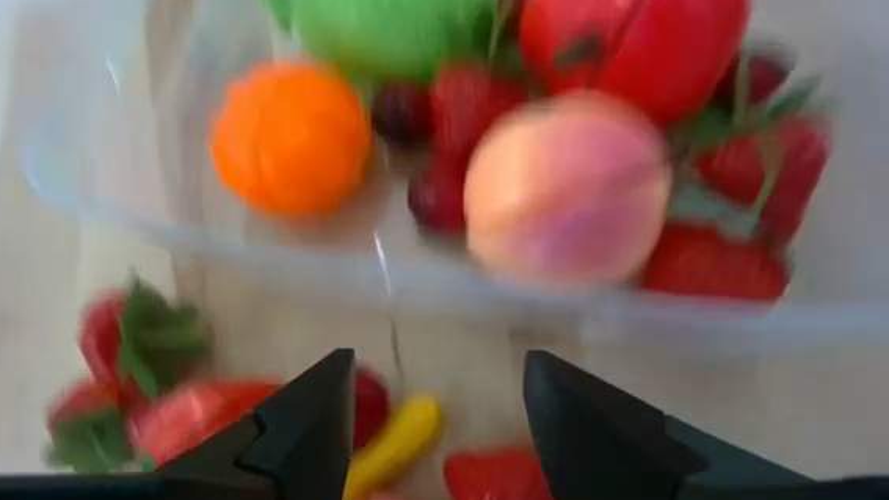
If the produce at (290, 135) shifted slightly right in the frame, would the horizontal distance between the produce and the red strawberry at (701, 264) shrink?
yes
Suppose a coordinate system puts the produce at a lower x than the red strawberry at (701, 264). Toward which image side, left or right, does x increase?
right
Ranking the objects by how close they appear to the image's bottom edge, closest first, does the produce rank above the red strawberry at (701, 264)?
no
